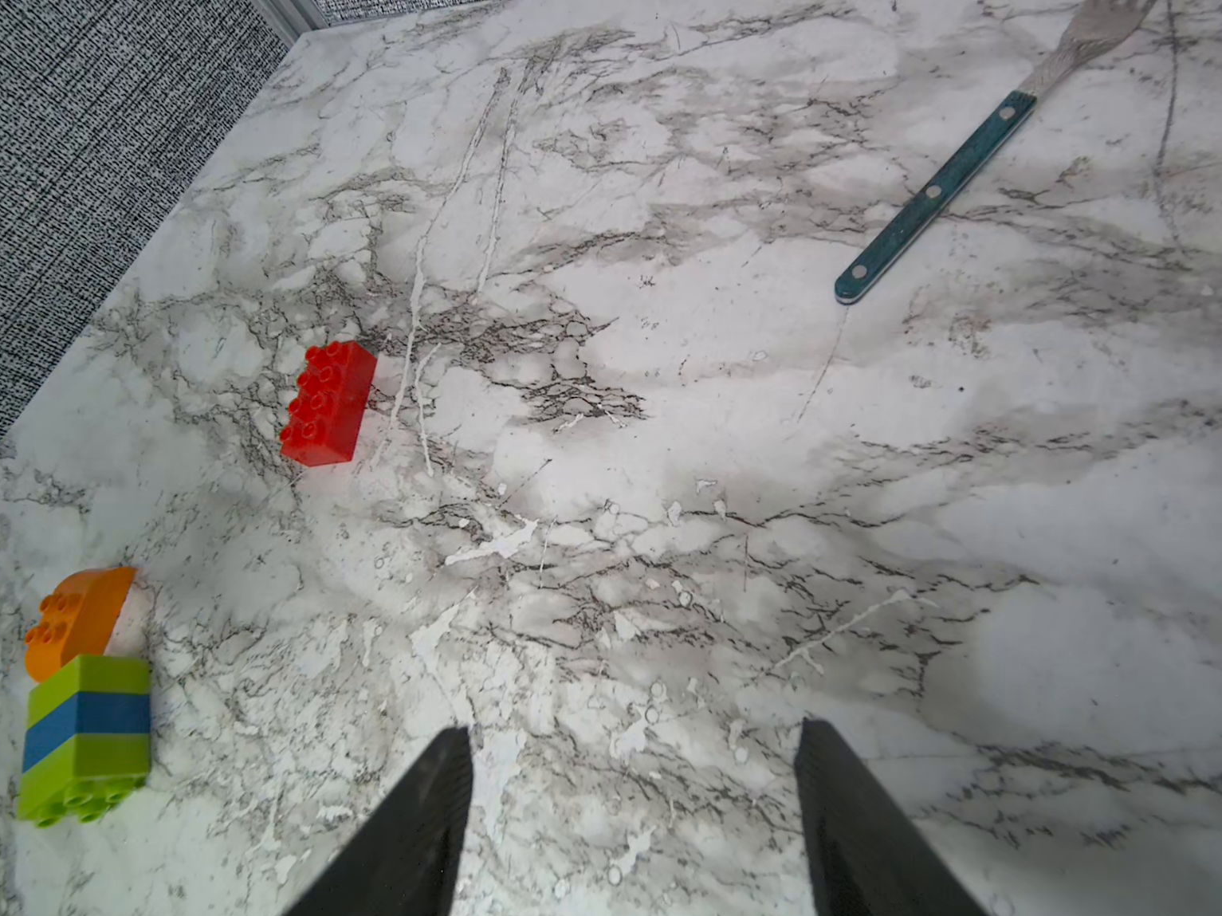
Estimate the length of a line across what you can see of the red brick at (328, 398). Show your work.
Actual span ≈ 6.8 cm
Edge pixels: (311, 466), (343, 342)
Span in pixels = √((343 - 311)² + (466 - 342)²) = 128 px
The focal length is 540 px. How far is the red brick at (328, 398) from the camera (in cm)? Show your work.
Distance = focal length · actual span / span in pixels = 540 · 6.8 / 128 = 28.7 cm
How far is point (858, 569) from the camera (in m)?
0.191
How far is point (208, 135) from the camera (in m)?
0.541
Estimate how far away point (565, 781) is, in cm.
19.7
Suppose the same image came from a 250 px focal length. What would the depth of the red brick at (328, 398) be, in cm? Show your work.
Distance = focal length · actual span / span in pixels = 250 · 6.8 / 128 = 13.3 cm
